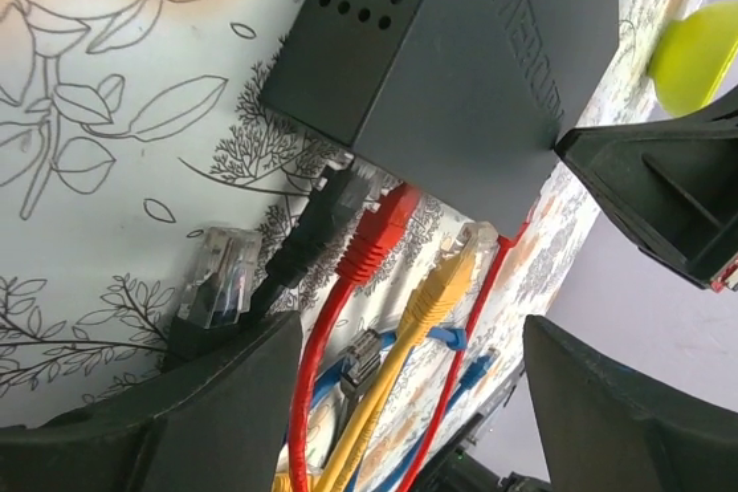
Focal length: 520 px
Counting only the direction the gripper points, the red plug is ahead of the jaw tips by 1.7 centimetres.
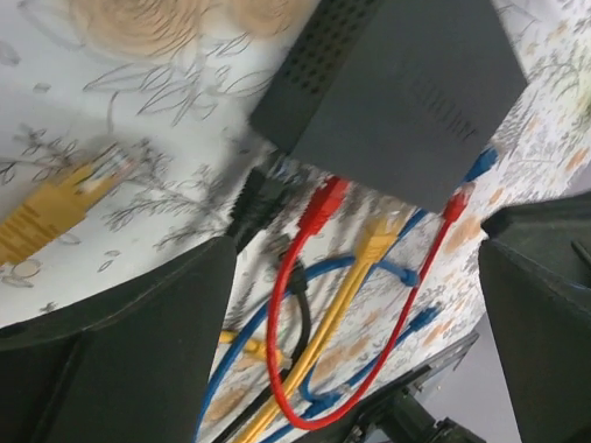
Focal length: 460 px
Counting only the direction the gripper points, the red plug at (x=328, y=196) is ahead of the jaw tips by 5.0 centimetres.
